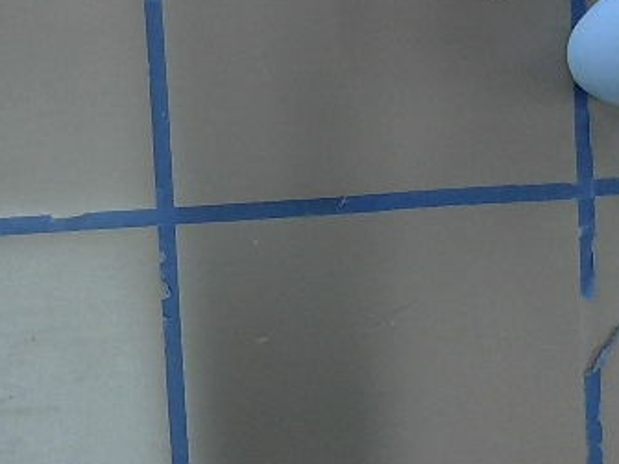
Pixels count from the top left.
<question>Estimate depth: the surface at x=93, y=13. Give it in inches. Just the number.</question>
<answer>18.3</answer>
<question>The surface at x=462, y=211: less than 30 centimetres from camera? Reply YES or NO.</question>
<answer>NO</answer>
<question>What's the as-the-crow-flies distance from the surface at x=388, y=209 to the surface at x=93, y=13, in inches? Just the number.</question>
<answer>7.9</answer>
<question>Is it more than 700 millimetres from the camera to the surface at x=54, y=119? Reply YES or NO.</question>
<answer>NO</answer>
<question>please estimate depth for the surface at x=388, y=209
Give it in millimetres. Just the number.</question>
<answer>497</answer>
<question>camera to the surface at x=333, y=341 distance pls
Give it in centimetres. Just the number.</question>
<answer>49.8</answer>
